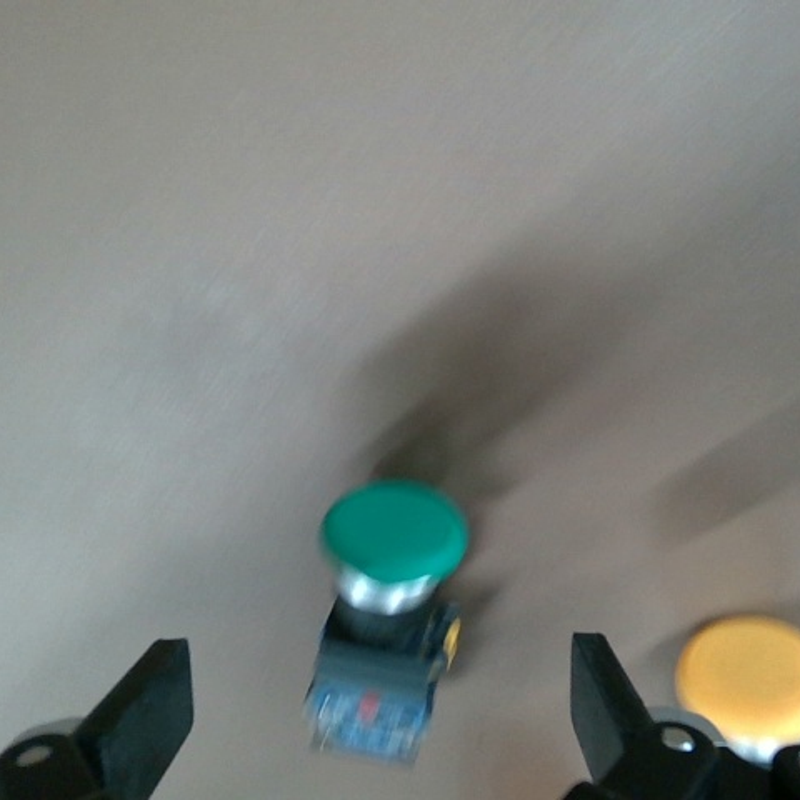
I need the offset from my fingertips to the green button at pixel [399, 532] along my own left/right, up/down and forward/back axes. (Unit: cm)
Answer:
right by 0.4 cm, up by 2.9 cm and forward by 0.7 cm
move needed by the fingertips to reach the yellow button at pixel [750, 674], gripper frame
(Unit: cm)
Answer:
right by 9.7 cm, down by 0.9 cm and forward by 0.6 cm
